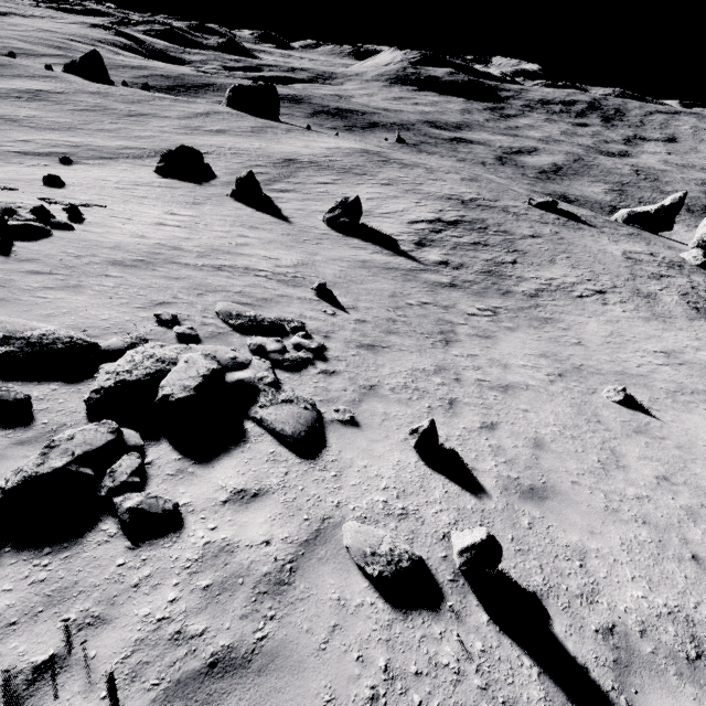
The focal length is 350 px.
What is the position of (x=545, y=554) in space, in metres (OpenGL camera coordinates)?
(3.05, -3.19, -5.60)

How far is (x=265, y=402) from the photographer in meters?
6.80

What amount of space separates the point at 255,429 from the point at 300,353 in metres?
3.25

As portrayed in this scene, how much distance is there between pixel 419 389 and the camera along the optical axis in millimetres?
9328

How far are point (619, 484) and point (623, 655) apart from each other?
4.08m

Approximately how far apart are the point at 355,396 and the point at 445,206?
31.4 metres

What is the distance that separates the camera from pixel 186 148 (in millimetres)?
35156

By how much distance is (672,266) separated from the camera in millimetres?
30594

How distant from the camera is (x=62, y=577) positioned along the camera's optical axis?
3.60 meters

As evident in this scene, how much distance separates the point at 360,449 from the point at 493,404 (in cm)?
478

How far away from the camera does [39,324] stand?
22.7 feet

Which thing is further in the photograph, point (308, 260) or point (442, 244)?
point (442, 244)

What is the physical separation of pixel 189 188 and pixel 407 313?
80.0 feet

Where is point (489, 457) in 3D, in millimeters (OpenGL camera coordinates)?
(2882, -2206, -7469)

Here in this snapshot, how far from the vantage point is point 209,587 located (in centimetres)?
385

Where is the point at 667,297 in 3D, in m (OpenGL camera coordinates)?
(21.13, 3.74, -23.69)

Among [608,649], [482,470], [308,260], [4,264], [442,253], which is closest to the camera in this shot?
[608,649]

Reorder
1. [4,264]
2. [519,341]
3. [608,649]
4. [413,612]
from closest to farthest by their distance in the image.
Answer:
[413,612] → [608,649] → [4,264] → [519,341]

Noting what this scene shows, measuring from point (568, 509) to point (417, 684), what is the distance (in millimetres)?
4585

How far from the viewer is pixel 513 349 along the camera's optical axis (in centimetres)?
1384

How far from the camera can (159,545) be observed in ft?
13.4

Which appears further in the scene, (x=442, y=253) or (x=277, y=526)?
(x=442, y=253)

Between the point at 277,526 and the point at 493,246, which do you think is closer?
the point at 277,526
